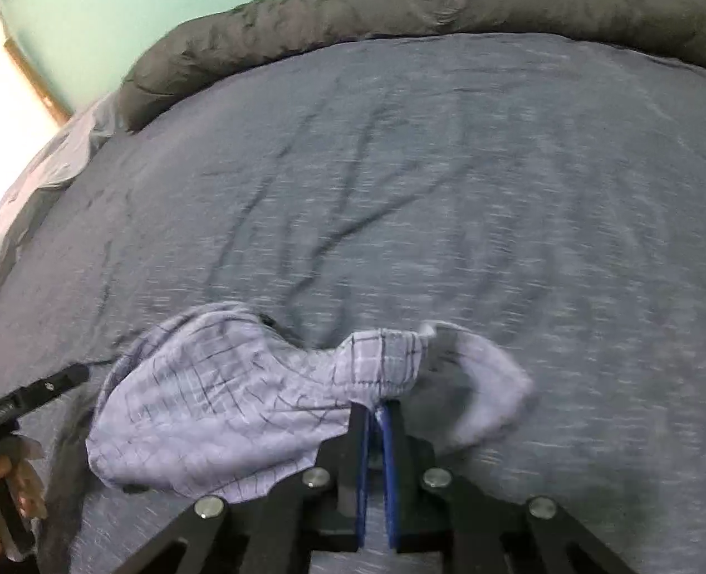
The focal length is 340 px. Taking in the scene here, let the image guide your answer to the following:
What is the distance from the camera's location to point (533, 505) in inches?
2.24

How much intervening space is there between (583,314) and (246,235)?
253 millimetres

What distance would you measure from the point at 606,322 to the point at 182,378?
0.744 ft

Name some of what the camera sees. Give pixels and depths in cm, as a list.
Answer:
- blue bed (486, 191): 23.4 cm

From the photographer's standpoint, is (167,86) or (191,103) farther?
(167,86)

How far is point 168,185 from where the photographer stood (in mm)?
375

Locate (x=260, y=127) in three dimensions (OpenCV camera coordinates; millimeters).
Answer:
(-117, -202, 389)

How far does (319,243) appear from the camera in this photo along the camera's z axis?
0.246 metres

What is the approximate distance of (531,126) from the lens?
26.8 centimetres

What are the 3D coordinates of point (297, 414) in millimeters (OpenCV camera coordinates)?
(-22, 47, 122)

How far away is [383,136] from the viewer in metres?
0.303

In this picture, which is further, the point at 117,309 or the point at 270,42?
the point at 270,42

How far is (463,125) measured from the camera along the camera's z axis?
0.943 feet

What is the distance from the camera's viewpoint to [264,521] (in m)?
0.058

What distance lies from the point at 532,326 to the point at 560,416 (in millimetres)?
54

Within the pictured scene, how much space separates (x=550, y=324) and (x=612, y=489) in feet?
0.321

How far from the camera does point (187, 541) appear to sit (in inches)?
1.94

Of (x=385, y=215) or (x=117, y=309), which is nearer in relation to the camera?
(x=385, y=215)
